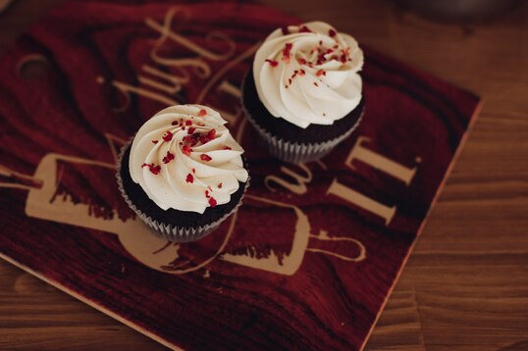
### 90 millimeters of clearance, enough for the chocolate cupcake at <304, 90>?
yes

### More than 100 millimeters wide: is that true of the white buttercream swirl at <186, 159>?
no

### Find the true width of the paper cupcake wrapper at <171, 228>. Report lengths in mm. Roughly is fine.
approx. 58 millimeters

